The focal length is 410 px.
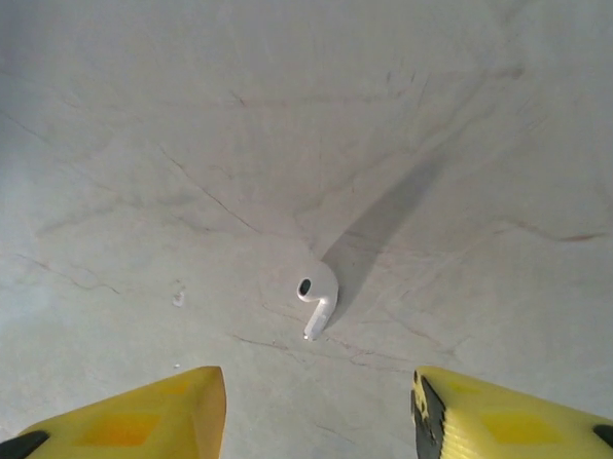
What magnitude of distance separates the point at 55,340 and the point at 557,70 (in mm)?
265

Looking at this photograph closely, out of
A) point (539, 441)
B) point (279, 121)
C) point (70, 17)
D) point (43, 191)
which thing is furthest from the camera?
point (43, 191)

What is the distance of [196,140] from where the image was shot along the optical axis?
0.169 meters

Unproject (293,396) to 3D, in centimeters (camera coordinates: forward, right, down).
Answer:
(17.1, -0.5, 7.2)

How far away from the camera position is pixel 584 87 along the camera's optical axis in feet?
0.381

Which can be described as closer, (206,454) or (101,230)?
(206,454)

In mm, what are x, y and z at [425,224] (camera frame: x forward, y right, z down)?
(139, 41, -2)

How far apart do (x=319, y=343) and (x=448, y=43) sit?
118 mm

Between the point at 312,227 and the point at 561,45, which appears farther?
the point at 312,227

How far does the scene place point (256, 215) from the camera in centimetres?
16.4

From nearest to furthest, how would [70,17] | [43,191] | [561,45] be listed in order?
[561,45], [70,17], [43,191]

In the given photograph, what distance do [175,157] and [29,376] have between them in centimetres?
17.5

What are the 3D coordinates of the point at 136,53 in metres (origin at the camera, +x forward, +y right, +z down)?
(0.174, -0.073, -0.075)

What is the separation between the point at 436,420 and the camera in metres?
0.074

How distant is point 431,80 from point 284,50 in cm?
5.5

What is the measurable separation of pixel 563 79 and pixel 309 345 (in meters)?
0.127

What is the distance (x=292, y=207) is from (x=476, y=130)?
0.231 ft

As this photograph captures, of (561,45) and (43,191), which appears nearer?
(561,45)

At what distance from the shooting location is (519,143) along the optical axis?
12.5 centimetres

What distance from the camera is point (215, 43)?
15.9cm

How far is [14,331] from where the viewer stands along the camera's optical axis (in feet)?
0.783

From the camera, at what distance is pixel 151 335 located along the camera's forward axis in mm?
197

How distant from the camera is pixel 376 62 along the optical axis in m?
0.137
